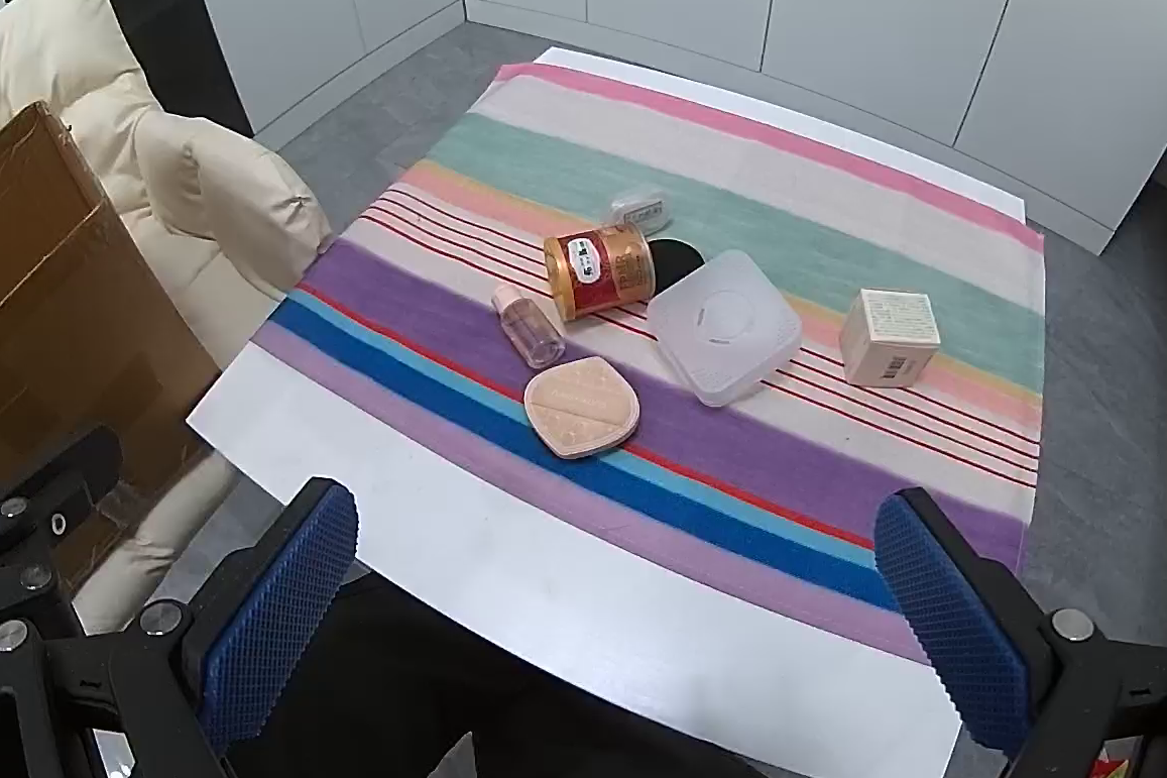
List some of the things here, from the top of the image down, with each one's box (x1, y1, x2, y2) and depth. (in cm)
striped tablecloth: [254, 65, 1044, 661], 34.7 cm
orange canister: [543, 225, 655, 321], 39.3 cm
black round lid: [649, 238, 704, 294], 45.3 cm
translucent plastic container: [648, 250, 803, 407], 38.0 cm
clear plastic bottle: [491, 284, 566, 370], 39.8 cm
white small box: [840, 289, 941, 387], 35.8 cm

